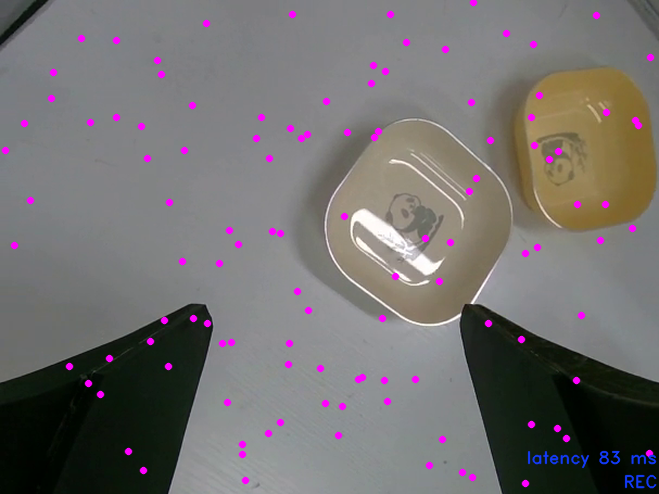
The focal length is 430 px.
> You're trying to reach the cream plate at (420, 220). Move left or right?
right
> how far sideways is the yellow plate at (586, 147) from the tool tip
23.6 cm right, roughly.
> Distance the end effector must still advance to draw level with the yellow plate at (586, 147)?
26.5 cm ahead.
